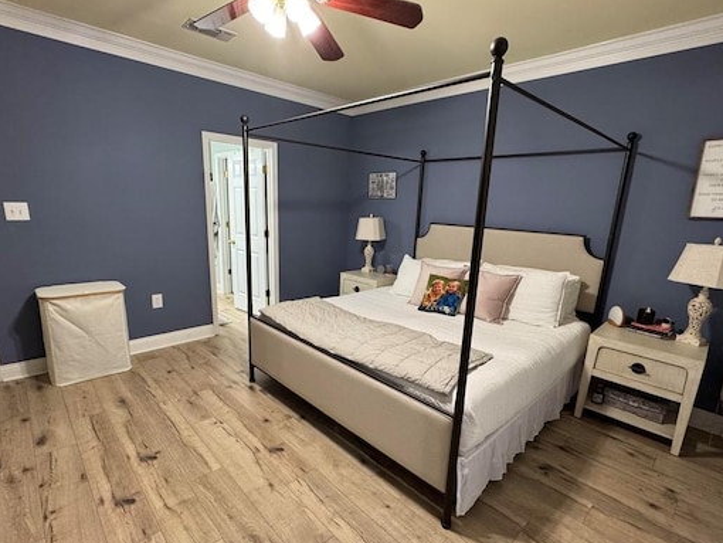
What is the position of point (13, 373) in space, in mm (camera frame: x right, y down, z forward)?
(-2627, 781, 2681)

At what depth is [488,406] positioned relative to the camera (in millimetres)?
1583

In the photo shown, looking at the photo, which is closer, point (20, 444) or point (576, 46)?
point (20, 444)

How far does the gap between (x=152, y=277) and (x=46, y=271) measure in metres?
0.73

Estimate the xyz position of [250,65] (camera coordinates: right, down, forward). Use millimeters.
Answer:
(-991, -1815, 3329)

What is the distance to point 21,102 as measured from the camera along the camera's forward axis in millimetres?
2562

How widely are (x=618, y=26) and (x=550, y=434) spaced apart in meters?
2.58

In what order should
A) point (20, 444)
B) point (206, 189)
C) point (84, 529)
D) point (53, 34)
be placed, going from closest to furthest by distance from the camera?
1. point (84, 529)
2. point (20, 444)
3. point (53, 34)
4. point (206, 189)

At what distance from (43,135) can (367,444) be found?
3.11 m

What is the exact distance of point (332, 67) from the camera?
3.25m

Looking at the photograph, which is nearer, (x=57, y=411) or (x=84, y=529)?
(x=84, y=529)

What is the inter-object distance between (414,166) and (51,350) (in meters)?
3.51

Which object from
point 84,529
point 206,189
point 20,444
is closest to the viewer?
point 84,529

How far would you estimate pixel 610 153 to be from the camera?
2660mm

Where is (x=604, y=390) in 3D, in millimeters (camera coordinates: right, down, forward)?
(1626, 805, 2380)

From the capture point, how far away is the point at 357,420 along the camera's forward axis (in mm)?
1900

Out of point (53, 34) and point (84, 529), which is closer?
point (84, 529)

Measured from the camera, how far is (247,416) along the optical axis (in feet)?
7.65

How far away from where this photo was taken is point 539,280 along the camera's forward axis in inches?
101

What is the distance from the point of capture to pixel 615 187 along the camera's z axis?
2.64m

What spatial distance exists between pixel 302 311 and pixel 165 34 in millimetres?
2291

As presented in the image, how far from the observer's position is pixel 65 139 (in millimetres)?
2746

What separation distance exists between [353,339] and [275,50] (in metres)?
2.39
